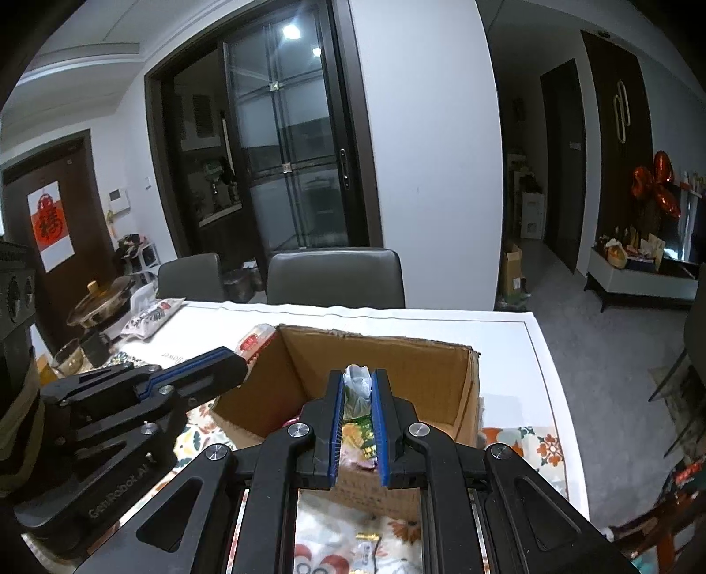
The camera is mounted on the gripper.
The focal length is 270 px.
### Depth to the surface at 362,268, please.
Around 64.9 centimetres.

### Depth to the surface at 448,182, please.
Around 108.6 centimetres.

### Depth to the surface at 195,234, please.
Around 183.7 centimetres.

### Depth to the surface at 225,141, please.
Around 262.4 centimetres.

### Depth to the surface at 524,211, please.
Around 267.5 centimetres.

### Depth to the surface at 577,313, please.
Around 151.9 centimetres.

